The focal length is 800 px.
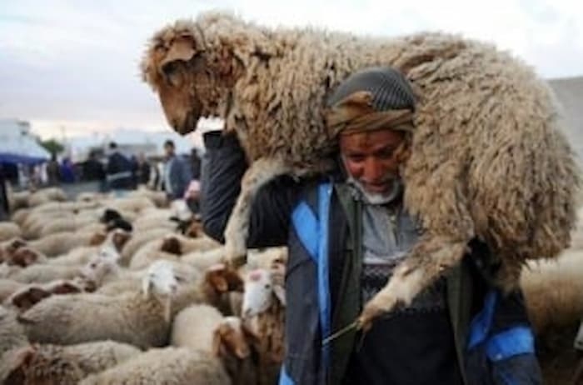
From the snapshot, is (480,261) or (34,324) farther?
(34,324)

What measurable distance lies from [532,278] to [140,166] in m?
19.2

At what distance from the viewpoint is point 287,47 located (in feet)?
6.33

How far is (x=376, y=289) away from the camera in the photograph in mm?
1931

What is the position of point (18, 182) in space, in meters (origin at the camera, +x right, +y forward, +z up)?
(-8.61, 25.39, 0.33)

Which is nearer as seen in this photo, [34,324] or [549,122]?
[549,122]

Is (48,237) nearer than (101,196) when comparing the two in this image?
Yes

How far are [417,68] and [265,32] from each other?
38 centimetres

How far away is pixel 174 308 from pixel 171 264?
0.41 metres

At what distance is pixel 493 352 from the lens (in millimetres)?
1942

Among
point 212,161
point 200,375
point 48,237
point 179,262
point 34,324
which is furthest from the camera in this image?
point 48,237

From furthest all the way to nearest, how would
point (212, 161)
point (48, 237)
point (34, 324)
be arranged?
point (48, 237) > point (34, 324) > point (212, 161)

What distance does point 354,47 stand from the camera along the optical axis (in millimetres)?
1943

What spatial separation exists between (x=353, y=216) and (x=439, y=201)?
24 cm

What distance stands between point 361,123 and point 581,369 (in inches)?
160

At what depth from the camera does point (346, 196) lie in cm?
194

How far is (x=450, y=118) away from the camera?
1781mm

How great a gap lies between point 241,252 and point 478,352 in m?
0.62

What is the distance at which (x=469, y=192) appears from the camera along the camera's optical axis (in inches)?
69.7

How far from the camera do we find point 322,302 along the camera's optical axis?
6.32ft

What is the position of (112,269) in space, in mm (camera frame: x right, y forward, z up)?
(-1657, 7457, -715)

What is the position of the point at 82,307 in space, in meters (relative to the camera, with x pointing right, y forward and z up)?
(-1.45, 5.57, -0.80)

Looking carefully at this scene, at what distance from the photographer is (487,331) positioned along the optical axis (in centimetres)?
194
